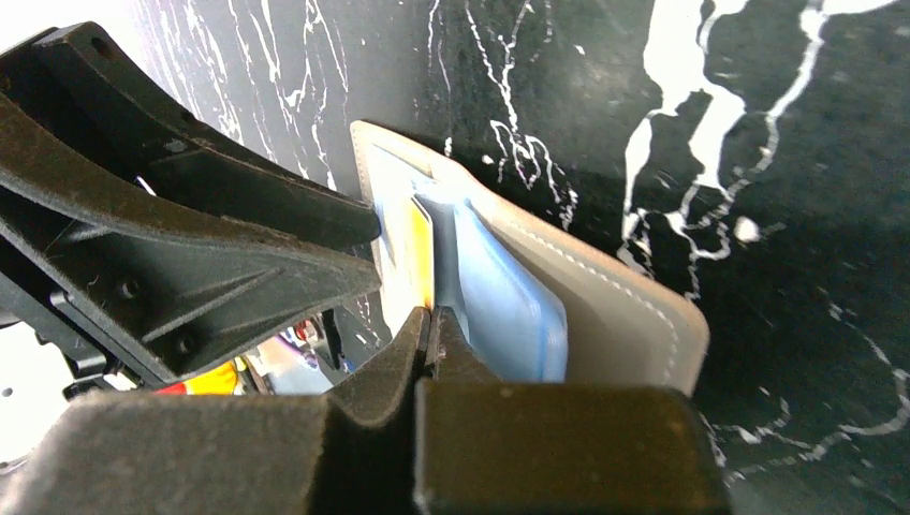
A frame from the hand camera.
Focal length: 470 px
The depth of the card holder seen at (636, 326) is 4.2 inches.
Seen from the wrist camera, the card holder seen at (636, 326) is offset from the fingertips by 2.0 inches to the right.
